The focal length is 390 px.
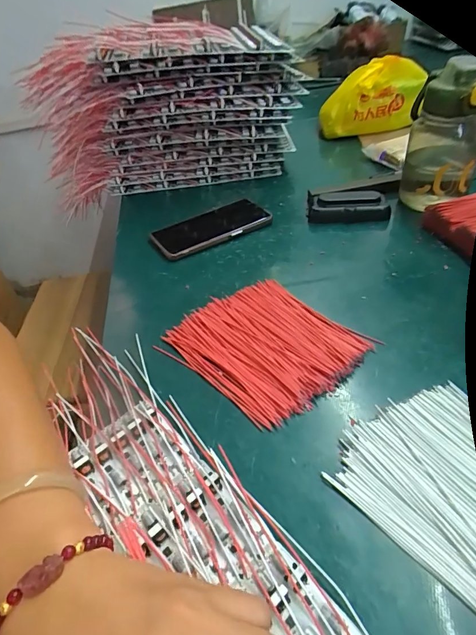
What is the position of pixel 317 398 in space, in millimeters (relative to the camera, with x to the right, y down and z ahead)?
(68, 70, 333)

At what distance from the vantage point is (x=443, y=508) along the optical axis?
0.818 ft

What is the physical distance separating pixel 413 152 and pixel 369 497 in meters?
0.462

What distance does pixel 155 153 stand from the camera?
0.636m

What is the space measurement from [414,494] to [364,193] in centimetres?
39.5

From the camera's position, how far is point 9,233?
1534 millimetres

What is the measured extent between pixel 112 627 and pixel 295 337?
25.6 cm

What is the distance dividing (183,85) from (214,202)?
0.577 ft

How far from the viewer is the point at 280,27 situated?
1.072 meters

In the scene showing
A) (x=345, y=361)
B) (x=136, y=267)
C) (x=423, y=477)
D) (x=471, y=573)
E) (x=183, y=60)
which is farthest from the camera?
(x=183, y=60)

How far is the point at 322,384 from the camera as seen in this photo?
0.327 meters

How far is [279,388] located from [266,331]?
6.4cm

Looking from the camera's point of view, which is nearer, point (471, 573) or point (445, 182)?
point (471, 573)

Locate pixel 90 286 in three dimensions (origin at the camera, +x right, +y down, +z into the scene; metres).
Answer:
(-0.310, -0.065, 0.811)

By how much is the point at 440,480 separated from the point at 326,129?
661 mm

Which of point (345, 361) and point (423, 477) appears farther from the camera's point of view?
point (345, 361)

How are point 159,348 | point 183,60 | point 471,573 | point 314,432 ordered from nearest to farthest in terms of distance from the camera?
point 471,573 → point 314,432 → point 159,348 → point 183,60

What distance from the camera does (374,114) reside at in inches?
27.67

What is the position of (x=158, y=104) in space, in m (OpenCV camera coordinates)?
(-0.120, -0.320, 0.582)

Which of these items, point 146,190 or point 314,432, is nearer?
point 314,432

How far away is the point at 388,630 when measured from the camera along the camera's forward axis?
212 mm

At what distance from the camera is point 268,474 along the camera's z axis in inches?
11.11

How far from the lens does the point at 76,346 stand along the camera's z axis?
411 millimetres
